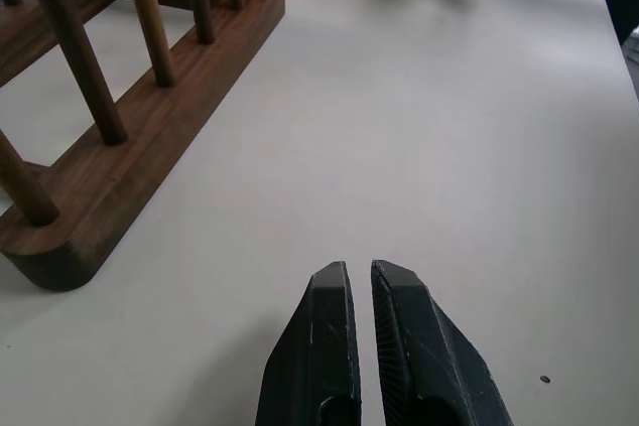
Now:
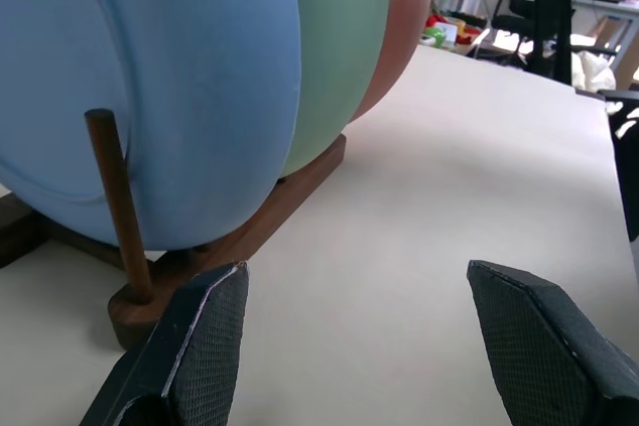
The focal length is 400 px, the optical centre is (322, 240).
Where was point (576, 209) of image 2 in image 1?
[565, 40]
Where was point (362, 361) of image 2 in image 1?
[346, 246]
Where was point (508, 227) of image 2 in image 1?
[492, 68]
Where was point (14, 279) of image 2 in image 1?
out of view
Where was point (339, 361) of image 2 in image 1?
[318, 251]
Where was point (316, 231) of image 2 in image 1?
[266, 102]
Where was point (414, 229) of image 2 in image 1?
[384, 84]
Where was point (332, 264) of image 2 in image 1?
[291, 139]
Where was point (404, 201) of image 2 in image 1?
[367, 54]
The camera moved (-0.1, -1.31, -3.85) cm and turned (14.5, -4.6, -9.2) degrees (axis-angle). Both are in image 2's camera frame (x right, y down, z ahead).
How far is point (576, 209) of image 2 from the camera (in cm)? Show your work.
Match in image 1: (565, 40)
Lens distortion: small
Without the rotation = (565, 40) rotated by (-14.5, 4.6, 9.2) degrees = (611, 188)
Shift in x = 611 - 576 = 35 px
Pixels from centre = 611 - 322 = 289 px
Depth = (focal length · move right - pixels from centre · move ahead) / shift = (400 · (-0.1) - 289 · (-3.85)) / 35 = (-40 - (-1112.65)) / 35 = 1072.65 / 35 = 30.6 cm
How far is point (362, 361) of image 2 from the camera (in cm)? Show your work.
Match in image 1: (346, 246)
Lens distortion: small
Without the rotation = (346, 246) rotated by (-14.5, 4.6, 9.2) degrees = (370, 357)
Shift in x = 370 - 362 = 8 px, too small to triangulate
Depth ≈ 17.4 cm
